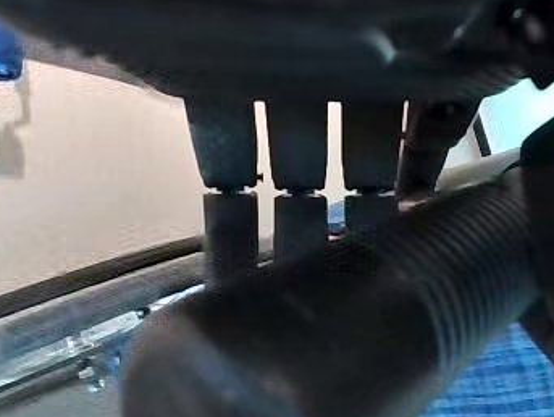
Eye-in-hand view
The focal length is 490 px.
the point at <438, 231> or the point at <372, 170> farther away = the point at <372, 170>
distance the point at <464, 298> to the point at <291, 311> = 23 mm
the point at <291, 311> depth (from camera) = 48 mm
closer one (the point at <31, 149>, the point at <401, 68>) = the point at <401, 68>
the point at <31, 149> distance from the point at <372, 170> = 831 mm
sensor-to-point at <522, 265> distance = 66 mm
spatial distance the point at <438, 231> to the point at <522, 265> = 15 mm
camera depth of the point at <464, 298> = 57 mm
